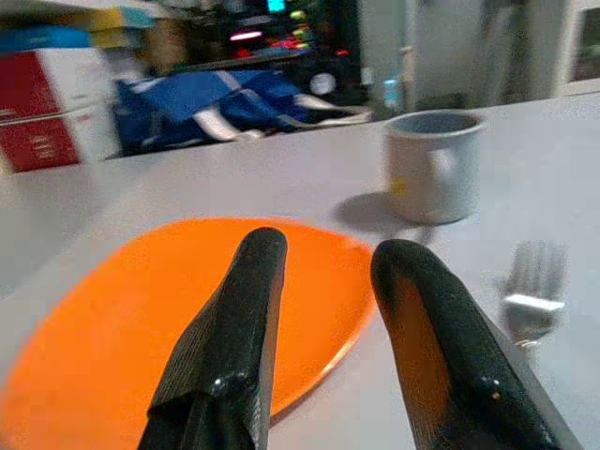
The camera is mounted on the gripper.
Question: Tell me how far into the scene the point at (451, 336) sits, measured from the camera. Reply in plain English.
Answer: The point at (451, 336) lies at roughly 6.3 centimeters from the camera.

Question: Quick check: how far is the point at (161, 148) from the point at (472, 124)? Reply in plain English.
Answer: The real-world distance between the point at (161, 148) and the point at (472, 124) is approximately 64.5 centimeters.

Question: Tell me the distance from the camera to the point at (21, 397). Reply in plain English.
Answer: The camera is separated from the point at (21, 397) by 19.8 centimeters.

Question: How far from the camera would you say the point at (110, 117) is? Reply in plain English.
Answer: The estimated depth of the point at (110, 117) from the camera is 80.4 centimeters.

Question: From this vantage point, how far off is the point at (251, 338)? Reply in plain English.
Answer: Judging by eye, the point at (251, 338) is 6.1 centimeters from the camera.

